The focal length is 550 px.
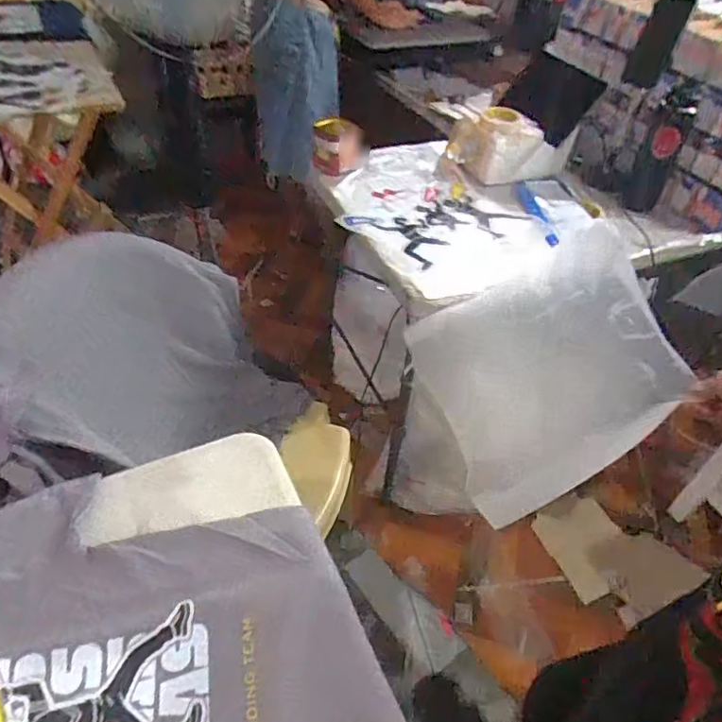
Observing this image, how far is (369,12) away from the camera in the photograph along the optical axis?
1.94 m

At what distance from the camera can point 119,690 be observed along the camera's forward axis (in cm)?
52.7

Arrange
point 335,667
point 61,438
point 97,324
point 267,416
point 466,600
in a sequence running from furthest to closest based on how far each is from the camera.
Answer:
1. point 466,600
2. point 267,416
3. point 97,324
4. point 61,438
5. point 335,667

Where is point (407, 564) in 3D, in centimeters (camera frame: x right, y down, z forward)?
(12.4, 53.9, 146.1)

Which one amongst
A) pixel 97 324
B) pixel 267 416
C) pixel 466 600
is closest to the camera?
pixel 97 324

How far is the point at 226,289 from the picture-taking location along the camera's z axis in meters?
1.20

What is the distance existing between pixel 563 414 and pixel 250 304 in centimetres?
152.5

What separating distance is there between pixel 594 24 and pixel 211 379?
4.131ft

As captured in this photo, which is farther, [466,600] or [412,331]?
[466,600]

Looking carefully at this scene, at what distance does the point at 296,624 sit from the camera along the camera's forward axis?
22.45 inches

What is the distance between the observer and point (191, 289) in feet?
3.72

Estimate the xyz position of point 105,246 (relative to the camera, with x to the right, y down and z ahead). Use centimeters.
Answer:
(-46.7, -21.0, 101.9)

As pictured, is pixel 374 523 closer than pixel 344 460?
No

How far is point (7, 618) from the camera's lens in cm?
55.7

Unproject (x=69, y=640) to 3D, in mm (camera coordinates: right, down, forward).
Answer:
(-286, 274, 548)

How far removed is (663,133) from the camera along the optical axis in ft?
3.89

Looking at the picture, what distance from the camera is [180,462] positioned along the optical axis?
70.4cm

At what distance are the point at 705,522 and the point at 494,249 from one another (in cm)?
95.5

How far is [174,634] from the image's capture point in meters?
0.56

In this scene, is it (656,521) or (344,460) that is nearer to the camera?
(344,460)

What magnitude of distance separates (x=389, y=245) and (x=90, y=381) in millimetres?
629

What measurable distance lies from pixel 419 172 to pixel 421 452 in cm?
71.6

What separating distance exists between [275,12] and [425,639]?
1853mm
